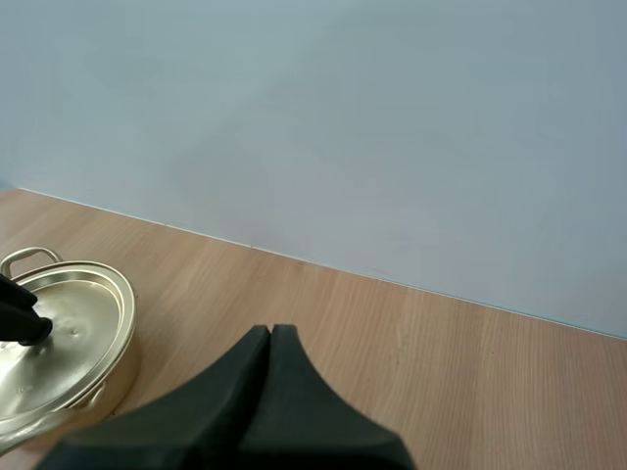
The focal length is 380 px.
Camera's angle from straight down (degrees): 47 degrees
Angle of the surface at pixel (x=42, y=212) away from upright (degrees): 90 degrees
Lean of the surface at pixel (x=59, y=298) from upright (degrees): 82 degrees
